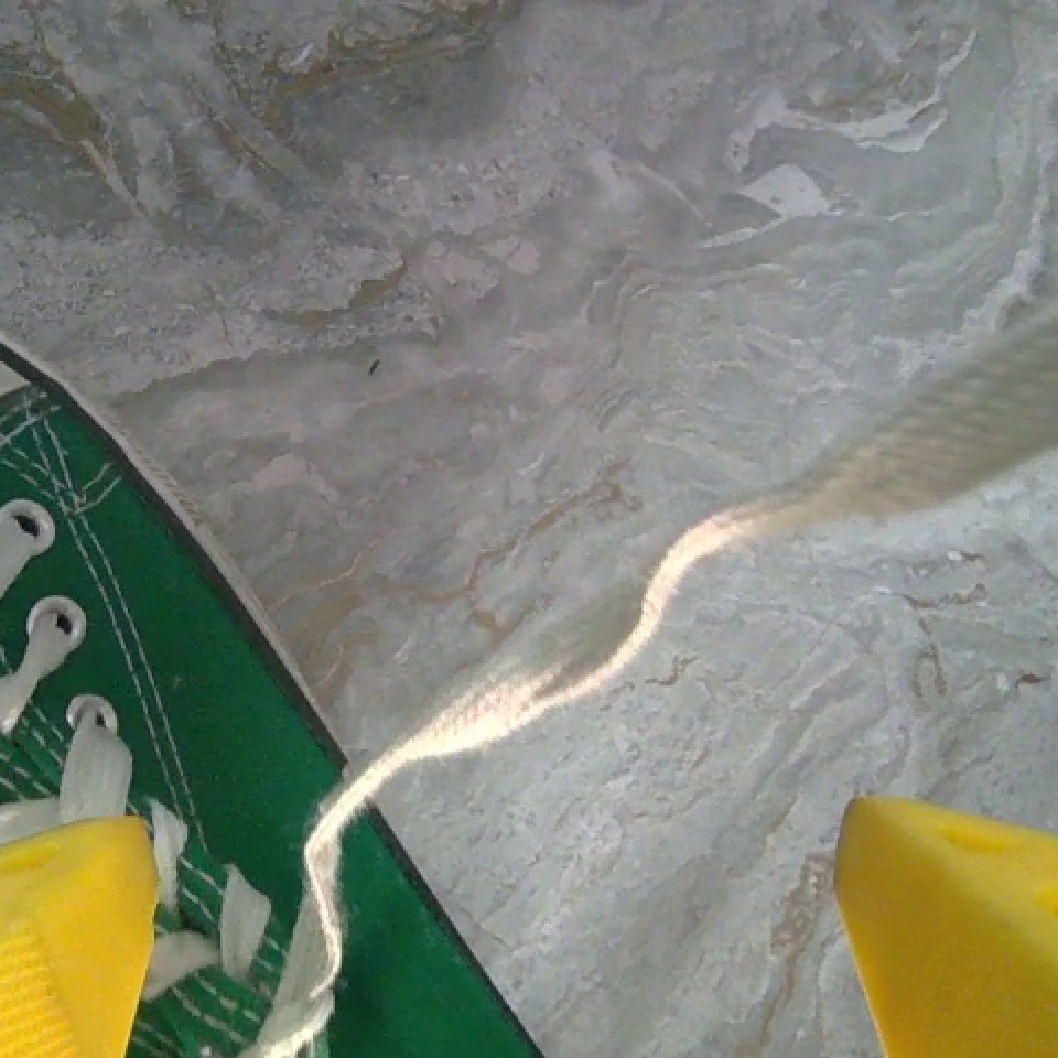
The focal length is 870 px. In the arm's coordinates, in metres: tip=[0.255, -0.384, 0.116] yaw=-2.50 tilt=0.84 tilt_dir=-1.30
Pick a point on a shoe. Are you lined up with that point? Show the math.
Shoe: pixel (157, 662)
Spot straight below the gripper: (346, 839)
Gap right in the picture ≈ -0.036 m
Gap up in the picture ≈ 0.029 m
Picture right, in the arm's axes = (cos(yaw), sin(yaw)) = (cos(-2.50), sin(-2.50)) = (-0.801, -0.598)
Picture up, in the arm's axes = (-sin(yaw), cos(yaw)) = (0.598, -0.801)
Move = gap right × picture right + gap up × picture up = -0.036 × (-0.801, -0.598) + 0.029 × (0.598, -0.801) = (0.046, -0.002) m
Goal = tip + move = (0.255, -0.384) + (0.046, -0.002) = (0.301, -0.386) m
Distance to move = √(0.046² + (-0.002)²) = 0.046 m
Lined up (within 0.02 m)? 0.046 ≥ 0.02, so no
